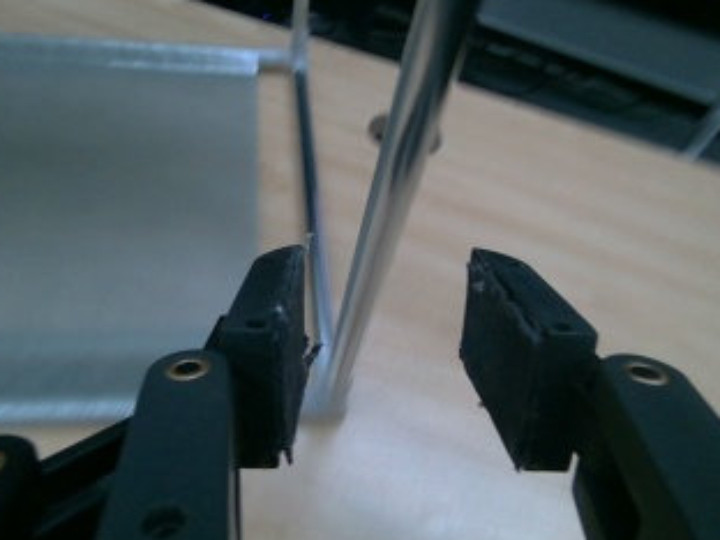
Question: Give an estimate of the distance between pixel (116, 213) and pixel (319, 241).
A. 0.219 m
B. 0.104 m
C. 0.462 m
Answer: B.

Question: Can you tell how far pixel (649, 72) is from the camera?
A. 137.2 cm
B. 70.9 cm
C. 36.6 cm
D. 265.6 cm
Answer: A.

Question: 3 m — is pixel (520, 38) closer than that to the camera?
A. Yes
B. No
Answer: A.

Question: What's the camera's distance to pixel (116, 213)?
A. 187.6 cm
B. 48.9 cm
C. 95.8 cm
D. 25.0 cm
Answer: D.

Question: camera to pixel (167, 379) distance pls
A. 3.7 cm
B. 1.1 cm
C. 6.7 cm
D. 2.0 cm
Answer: C.

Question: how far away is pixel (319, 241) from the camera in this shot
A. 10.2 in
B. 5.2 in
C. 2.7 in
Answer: A.

